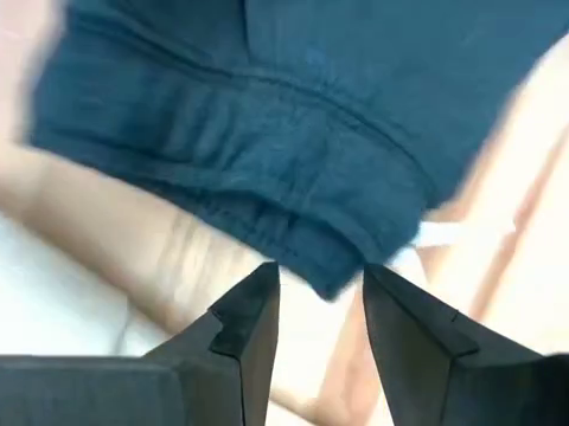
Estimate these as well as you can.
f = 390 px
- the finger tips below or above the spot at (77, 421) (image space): above
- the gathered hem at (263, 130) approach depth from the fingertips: 6 cm
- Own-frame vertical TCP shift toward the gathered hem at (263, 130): up
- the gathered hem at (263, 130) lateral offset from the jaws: 2 cm to the left
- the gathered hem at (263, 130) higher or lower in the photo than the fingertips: higher
